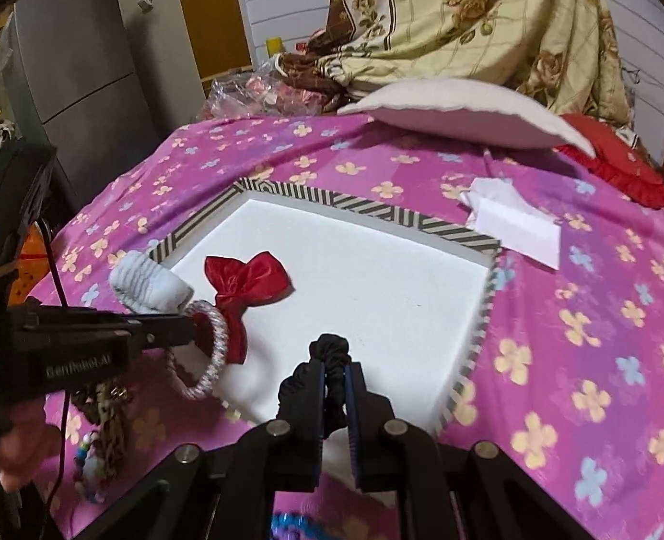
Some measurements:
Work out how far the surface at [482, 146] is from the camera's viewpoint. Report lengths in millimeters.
443mm.
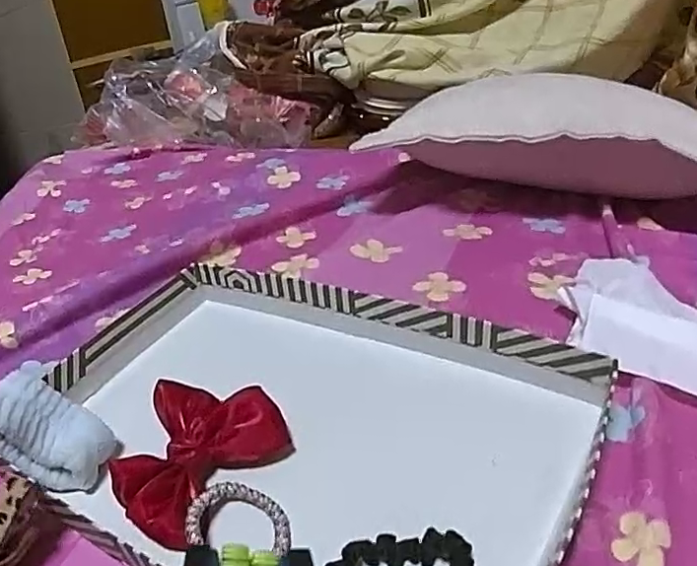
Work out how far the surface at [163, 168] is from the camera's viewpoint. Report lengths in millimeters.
849mm.
